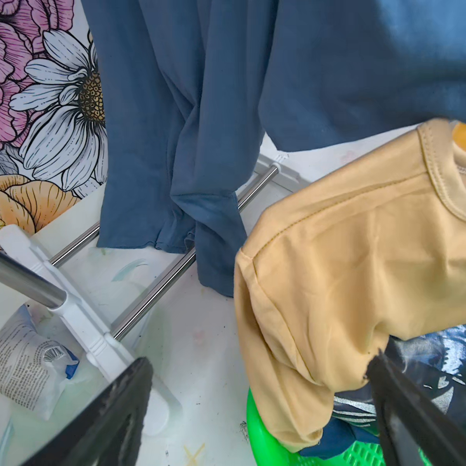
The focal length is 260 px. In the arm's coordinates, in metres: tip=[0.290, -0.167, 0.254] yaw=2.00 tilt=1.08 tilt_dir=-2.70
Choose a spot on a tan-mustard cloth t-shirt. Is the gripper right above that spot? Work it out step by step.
Tan-mustard cloth t-shirt: pixel (381, 254)
Where the gripper would land: (269, 397)
Offset right in the picture ≈ 0.073 m
Offset up in the picture ≈ 0.066 m
Picture right, in the arm's axes = (cos(yaw), sin(yaw)) = (cos(2.00), sin(2.00)) = (-0.416, 0.909)
Picture up, in the arm's axes = (-sin(yaw), cos(yaw)) = (-0.909, -0.416)
Move = offset right × picture right + offset up × picture up = 0.073 × (-0.416, 0.909) + 0.066 × (-0.909, -0.416) = (-0.090, 0.039) m
Target = tip + move = (0.290, -0.167) + (-0.090, 0.039) = (0.200, -0.128) m
Length of the move = √((-0.090)² + 0.039²) = 0.098 m
Lined up (within 0.02 m)? 0.098 ≥ 0.02, so no
